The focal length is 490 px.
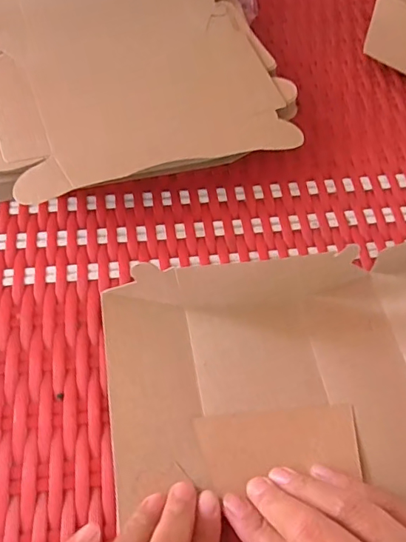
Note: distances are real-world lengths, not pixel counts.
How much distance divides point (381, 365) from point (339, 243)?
8.8 cm

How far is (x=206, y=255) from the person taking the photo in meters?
0.323

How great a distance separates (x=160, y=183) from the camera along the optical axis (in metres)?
0.353

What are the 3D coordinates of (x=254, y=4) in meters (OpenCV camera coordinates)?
(0.044, -0.232, 0.452)

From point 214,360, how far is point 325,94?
25.1cm

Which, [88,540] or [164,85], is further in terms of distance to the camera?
[164,85]

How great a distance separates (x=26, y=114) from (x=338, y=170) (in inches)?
8.78

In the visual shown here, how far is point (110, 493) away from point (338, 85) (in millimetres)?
357

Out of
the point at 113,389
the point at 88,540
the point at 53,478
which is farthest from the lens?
the point at 113,389

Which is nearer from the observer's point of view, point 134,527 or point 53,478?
point 134,527

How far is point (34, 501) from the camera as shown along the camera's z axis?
0.225 m

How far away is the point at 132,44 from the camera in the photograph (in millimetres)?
380

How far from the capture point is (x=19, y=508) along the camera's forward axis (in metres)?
0.223

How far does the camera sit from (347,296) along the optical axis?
12.20 inches

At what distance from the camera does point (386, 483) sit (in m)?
0.246

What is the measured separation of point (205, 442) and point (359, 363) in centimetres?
10.1

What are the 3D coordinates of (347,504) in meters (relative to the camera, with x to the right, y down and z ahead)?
(0.060, 0.097, 0.203)

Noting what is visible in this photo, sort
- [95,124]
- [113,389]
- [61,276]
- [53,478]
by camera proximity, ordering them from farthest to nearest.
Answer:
[95,124] → [61,276] → [113,389] → [53,478]

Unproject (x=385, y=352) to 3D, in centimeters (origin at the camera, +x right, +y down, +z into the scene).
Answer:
(10.5, 4.8, 29.3)

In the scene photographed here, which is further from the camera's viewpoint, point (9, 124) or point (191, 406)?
point (9, 124)

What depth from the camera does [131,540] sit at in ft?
0.647

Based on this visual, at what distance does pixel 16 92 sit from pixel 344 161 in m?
0.239

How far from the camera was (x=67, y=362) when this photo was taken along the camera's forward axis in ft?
0.882
